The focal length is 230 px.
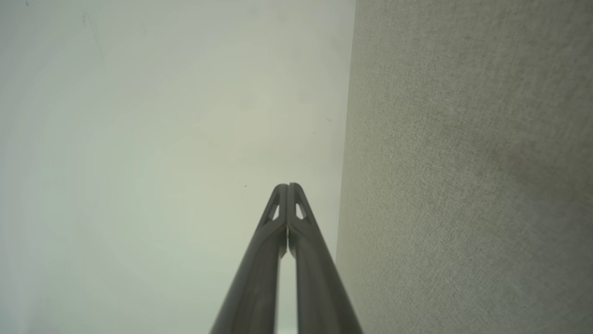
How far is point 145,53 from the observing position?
38.7 cm

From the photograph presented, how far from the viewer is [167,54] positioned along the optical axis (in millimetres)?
389

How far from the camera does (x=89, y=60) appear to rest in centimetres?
37.6

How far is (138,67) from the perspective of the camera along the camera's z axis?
39.3 centimetres

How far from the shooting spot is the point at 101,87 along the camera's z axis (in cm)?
39.2

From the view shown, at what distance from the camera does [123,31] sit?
0.377 m
